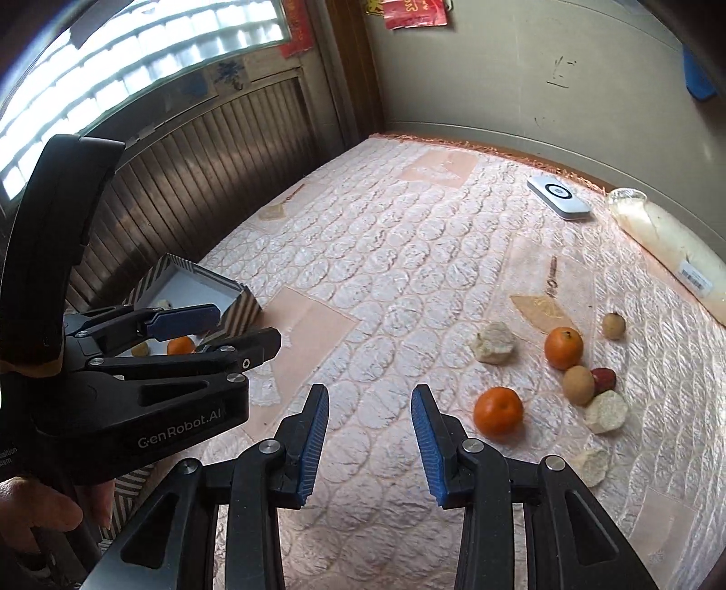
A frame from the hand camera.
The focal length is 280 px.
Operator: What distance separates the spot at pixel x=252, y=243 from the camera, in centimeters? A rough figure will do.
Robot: Looks like 35cm.
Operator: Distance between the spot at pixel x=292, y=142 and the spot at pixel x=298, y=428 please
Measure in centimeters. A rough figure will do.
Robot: Around 64cm, point to point.
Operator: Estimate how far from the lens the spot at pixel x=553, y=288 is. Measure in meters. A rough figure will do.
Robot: Roughly 0.22m from the viewpoint.
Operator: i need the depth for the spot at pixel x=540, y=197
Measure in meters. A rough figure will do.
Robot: Roughly 0.30m from the viewpoint.
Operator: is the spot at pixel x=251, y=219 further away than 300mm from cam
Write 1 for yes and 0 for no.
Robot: 1
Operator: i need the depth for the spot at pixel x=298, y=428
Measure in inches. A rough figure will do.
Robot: Its depth is about 4in.
